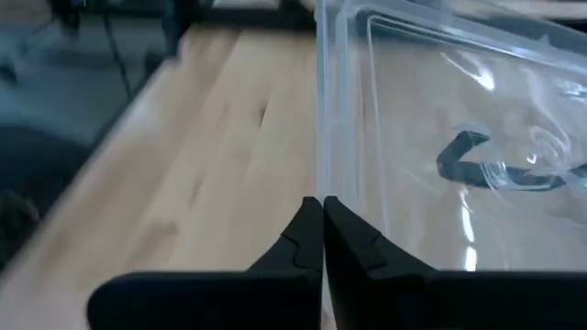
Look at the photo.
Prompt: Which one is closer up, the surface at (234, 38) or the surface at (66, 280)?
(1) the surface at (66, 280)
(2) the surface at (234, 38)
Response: 1

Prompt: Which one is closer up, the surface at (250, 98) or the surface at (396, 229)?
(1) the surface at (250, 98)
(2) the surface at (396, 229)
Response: 2

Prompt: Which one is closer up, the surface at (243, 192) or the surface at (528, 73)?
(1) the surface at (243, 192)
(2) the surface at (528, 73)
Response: 1

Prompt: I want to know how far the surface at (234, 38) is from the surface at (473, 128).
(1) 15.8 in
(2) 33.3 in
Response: 1

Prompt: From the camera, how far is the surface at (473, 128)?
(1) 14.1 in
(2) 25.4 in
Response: 1

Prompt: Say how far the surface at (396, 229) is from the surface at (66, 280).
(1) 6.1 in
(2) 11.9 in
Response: 2

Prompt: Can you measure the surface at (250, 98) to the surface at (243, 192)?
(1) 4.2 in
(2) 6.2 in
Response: 2

